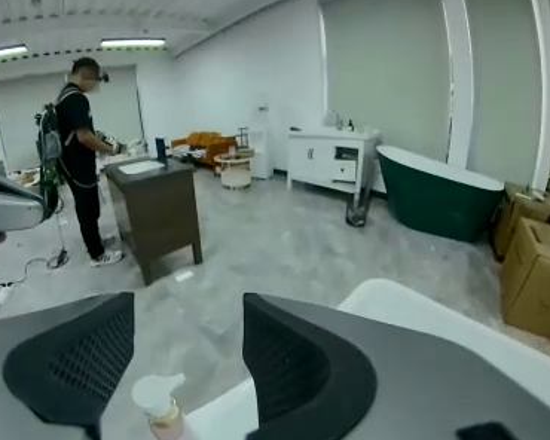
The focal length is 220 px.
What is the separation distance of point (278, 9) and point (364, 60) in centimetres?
146.5

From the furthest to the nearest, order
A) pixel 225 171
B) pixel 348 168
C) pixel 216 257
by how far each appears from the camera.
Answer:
pixel 225 171 > pixel 348 168 > pixel 216 257

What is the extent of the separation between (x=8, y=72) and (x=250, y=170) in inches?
196.68

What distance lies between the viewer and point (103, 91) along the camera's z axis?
312.9cm

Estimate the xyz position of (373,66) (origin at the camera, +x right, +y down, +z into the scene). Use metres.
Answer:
(1.269, -1.690, 2.313)

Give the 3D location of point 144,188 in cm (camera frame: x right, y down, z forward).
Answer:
(-72.6, -16.8, 111.1)

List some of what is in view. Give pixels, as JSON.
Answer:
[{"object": "bottle", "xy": [162, 413]}]

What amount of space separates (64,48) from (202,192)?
378.5cm

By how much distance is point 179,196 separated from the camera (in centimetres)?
130.6

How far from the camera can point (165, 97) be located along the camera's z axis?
4.125 meters

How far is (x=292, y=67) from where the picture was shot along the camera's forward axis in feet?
9.188

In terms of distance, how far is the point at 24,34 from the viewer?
1.001m

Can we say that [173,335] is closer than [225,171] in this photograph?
Yes

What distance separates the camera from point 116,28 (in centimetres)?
191.1

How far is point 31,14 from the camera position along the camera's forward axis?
89.9 centimetres

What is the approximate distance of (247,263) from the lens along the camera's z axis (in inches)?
67.14

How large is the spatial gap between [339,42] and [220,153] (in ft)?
7.732

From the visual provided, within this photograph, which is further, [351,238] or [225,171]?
[225,171]
